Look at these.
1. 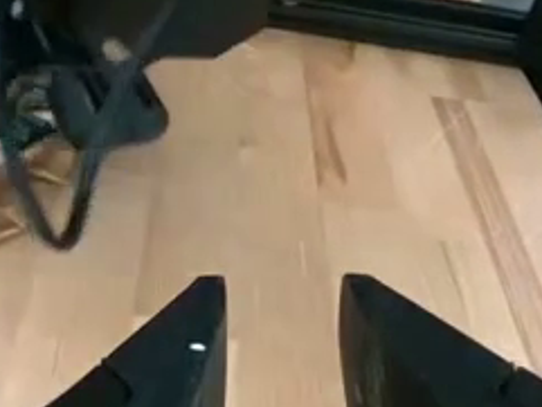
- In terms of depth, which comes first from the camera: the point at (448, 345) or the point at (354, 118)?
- the point at (448, 345)
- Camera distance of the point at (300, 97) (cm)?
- 49.8 centimeters
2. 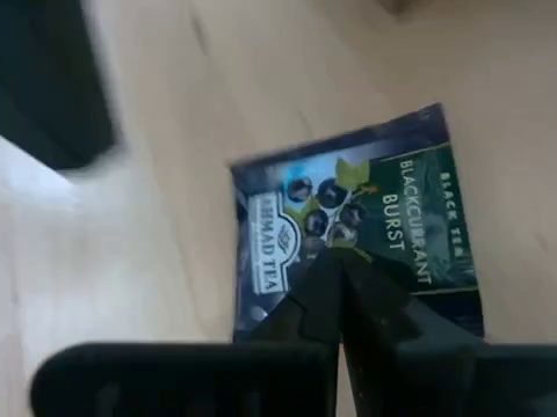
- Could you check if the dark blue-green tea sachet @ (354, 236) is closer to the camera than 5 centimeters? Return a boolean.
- false
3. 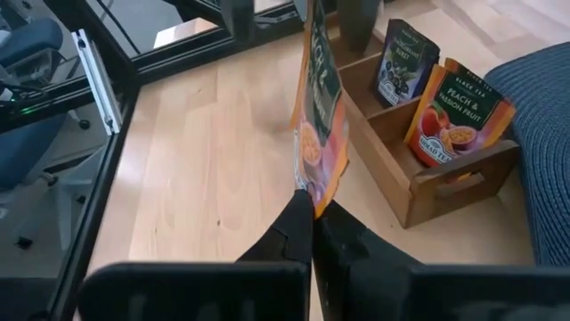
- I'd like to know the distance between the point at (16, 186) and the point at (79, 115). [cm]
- 112.7 centimeters
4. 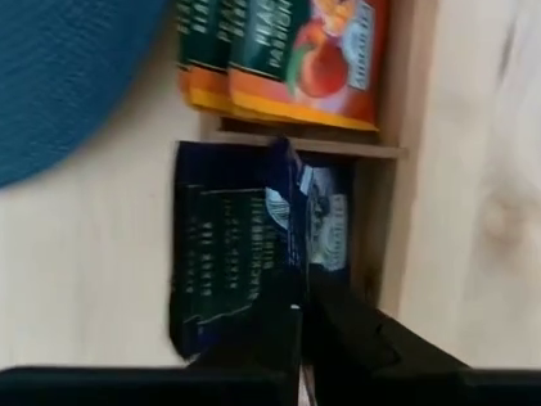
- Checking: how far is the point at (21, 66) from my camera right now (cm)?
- 18.1 centimeters
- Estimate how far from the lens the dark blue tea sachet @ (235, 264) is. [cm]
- 13.3 centimeters
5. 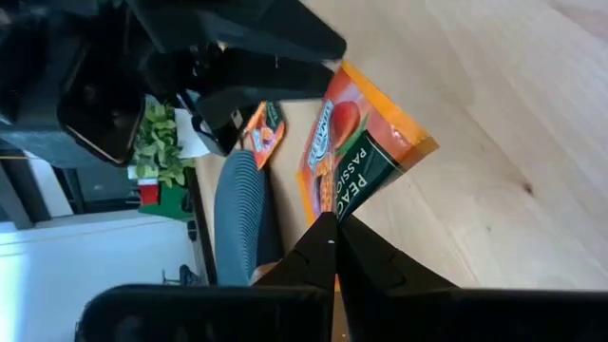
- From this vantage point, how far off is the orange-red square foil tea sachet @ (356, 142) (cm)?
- 10.3 centimeters
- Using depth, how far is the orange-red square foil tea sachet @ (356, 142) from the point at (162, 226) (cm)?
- 373.4 centimeters
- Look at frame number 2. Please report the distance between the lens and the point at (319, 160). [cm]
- 12.7 centimeters
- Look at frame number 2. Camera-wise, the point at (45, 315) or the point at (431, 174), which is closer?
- the point at (431, 174)
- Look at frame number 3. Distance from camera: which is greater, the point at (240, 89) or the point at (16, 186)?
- the point at (16, 186)
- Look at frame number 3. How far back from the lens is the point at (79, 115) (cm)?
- 205.7 centimeters
